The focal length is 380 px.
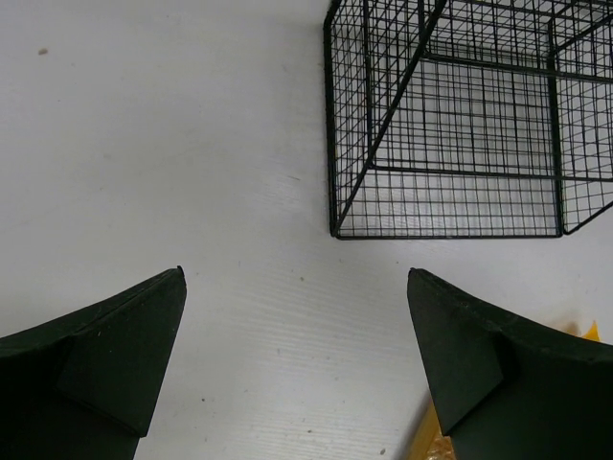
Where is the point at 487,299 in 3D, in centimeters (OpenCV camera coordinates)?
(17.4, 6.2, 36.4)

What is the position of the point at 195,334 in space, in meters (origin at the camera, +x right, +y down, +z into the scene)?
(-0.091, 0.080, 0.300)

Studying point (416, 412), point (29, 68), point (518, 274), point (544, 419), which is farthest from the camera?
point (518, 274)

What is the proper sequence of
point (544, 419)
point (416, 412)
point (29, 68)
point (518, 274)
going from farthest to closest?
point (518, 274) > point (416, 412) > point (29, 68) > point (544, 419)

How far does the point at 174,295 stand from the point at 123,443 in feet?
0.170

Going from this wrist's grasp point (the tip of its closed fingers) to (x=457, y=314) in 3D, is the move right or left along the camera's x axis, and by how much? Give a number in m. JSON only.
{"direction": "right", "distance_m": 0.046}

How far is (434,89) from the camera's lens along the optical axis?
367 mm

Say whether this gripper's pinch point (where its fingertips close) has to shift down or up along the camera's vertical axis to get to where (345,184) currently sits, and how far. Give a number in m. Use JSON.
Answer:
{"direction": "up", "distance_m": 0.061}

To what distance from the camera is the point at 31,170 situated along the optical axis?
280 millimetres

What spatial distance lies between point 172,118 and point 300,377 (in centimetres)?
24.0

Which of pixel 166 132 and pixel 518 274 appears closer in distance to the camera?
pixel 166 132

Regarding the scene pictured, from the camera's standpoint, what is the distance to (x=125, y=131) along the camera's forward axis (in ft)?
0.976

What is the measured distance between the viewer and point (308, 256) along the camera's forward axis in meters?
0.326

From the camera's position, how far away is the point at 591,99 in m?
0.410

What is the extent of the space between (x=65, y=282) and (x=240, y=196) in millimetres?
148

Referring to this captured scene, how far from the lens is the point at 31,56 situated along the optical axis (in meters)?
0.284

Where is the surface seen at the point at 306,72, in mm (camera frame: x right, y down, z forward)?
(-3, -147, 337)

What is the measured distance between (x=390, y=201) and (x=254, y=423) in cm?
22.4

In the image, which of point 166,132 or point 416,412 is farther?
point 416,412

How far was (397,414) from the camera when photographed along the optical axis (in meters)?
0.335

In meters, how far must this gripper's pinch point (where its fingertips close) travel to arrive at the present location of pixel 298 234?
0.177

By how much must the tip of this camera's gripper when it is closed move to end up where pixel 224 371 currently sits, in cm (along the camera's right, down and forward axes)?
(-6.3, 9.4, 15.4)

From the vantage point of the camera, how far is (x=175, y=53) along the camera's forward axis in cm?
31.0

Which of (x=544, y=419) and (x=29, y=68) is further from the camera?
(x=29, y=68)

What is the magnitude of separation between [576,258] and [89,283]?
463 millimetres

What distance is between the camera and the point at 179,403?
11.56 inches

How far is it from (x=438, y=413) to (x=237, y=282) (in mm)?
218
